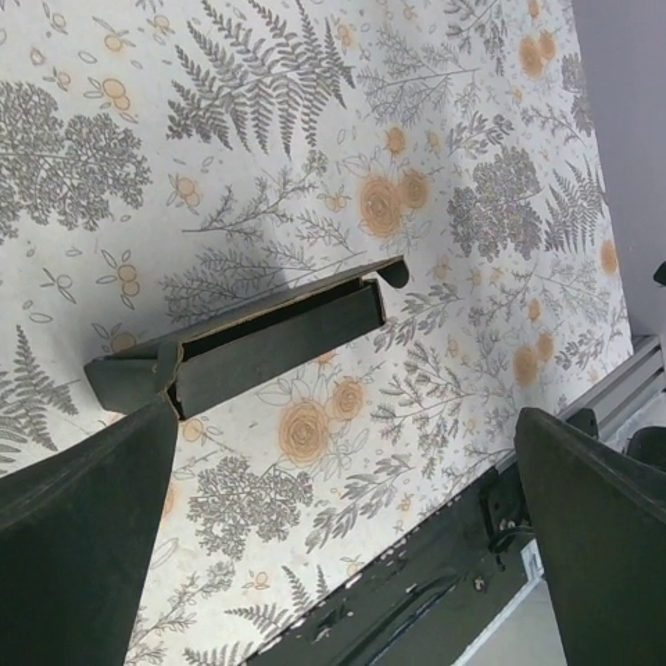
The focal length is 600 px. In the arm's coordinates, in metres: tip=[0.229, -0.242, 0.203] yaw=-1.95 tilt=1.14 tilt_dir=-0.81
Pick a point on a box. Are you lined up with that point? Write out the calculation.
Box: at (196, 366)
Going straight down, the gripper lands at: (83, 405)
Gap right in the image ~ 0.018 m
Gap up in the image ~ 0.018 m
Image right, in the arm's axes = (cos(yaw), sin(yaw)) = (cos(-1.95), sin(-1.95)) = (-0.370, -0.929)
Image up, in the arm's axes = (-sin(yaw), cos(yaw)) = (0.929, -0.370)
Move = gap right * image right + gap up * image up = 0.018 * (-0.370, -0.929) + 0.018 * (0.929, -0.370) = (0.010, -0.023) m
Goal = tip + move = (0.229, -0.242) + (0.010, -0.023) = (0.239, -0.265) m
Length of the move = sqrt(0.010**2 + (-0.023)**2) = 0.025 m
Lined up (within 0.02 m)? 0.025 >= 0.02, so no
